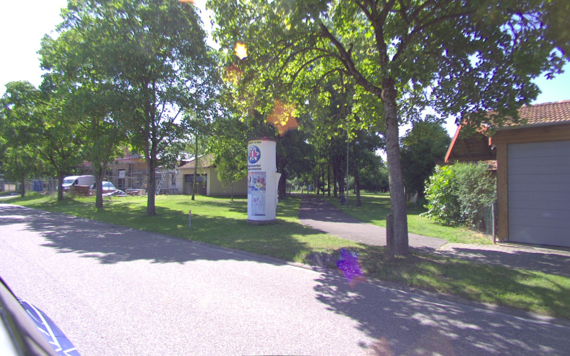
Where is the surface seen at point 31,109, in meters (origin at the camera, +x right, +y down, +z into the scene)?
(-16.10, -4.26, 19.15)

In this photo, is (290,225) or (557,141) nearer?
(557,141)

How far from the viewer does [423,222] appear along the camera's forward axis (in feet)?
39.7

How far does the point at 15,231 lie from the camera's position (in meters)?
9.84

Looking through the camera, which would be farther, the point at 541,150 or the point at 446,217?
the point at 446,217

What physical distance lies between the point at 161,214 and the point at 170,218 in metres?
1.68

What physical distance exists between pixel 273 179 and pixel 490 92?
7.31 m

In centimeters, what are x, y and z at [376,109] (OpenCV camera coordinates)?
(308, -211, 950)

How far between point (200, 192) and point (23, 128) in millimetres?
21149

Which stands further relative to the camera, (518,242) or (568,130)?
(518,242)

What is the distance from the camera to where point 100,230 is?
10.5 m

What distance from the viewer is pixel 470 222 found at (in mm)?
10258

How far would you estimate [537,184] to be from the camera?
7.82m

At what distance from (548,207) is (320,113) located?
6385 mm

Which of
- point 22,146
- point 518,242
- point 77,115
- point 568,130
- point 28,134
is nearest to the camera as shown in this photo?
point 568,130

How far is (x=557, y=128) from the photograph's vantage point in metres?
7.49

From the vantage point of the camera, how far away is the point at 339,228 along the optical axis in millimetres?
10932

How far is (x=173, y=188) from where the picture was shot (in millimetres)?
38418

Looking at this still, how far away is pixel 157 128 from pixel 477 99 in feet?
39.2

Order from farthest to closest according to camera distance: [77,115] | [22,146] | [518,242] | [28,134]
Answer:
[22,146] → [28,134] → [77,115] → [518,242]

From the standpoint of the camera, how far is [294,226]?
438 inches

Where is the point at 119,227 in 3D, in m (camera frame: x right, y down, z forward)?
(-6.33, 1.94, 11.62)

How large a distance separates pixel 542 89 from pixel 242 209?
649 inches
